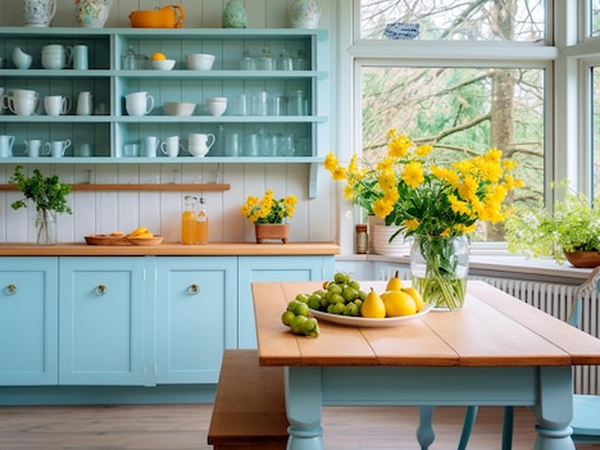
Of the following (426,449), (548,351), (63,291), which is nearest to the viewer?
(548,351)

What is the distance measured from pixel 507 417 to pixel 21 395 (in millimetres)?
2730

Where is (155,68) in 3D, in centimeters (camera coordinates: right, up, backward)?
(-79, 86, -471)

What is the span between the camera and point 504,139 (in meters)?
4.94

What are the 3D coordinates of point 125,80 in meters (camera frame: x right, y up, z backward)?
(-0.98, 0.81, -4.79)

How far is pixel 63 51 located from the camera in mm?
4713

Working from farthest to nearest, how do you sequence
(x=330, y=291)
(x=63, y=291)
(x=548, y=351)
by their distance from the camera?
(x=63, y=291) > (x=330, y=291) > (x=548, y=351)

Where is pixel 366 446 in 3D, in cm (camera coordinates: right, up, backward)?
(29, -98, -377)

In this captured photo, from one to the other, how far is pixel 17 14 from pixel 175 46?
0.91m

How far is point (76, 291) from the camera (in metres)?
4.44

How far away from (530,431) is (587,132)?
1.69 m

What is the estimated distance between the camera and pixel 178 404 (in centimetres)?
459

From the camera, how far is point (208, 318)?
4.48 m

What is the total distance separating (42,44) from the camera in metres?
4.89

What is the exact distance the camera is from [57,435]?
13.0 feet

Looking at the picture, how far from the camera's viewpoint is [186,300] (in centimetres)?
448

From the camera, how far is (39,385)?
4479 millimetres

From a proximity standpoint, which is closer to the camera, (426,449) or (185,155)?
(426,449)

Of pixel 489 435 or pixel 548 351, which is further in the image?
pixel 489 435

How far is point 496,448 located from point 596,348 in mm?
1790

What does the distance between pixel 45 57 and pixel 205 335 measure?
1760 mm

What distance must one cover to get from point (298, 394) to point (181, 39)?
3.25 meters

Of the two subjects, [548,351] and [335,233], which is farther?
[335,233]
